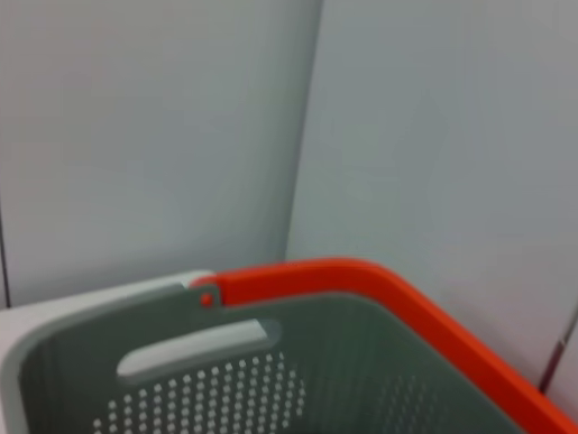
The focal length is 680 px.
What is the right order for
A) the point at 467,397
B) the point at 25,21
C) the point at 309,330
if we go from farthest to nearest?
the point at 25,21 > the point at 309,330 > the point at 467,397

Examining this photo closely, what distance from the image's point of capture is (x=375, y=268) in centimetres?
46.4

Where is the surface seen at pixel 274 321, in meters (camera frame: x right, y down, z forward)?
(-0.010, 0.072, 0.467)

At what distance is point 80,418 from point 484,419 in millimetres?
242

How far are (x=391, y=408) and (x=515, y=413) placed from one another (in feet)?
0.406

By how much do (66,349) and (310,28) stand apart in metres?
0.431

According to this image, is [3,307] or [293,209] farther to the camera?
[293,209]

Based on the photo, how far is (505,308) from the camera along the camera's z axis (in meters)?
0.495

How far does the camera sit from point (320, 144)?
0.721 meters

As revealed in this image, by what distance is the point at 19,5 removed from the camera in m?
0.549

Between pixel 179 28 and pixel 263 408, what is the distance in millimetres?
343

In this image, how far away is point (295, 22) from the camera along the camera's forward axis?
679mm

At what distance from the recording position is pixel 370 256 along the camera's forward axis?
66.3 cm

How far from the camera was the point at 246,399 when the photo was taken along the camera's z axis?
491 millimetres

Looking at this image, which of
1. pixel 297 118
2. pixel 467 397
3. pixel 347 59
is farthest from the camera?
pixel 297 118

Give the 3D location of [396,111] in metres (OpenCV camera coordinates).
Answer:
(0.094, -0.092, 0.588)

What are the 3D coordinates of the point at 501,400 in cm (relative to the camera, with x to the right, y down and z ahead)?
(12.2, 10.6, 38.9)

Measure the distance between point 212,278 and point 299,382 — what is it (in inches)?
5.09

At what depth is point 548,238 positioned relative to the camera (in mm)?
449

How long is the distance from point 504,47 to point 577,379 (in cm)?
22.8

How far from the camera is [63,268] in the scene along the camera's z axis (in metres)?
0.693

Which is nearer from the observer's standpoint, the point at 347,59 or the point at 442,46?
the point at 442,46

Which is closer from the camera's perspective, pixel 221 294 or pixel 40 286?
pixel 221 294
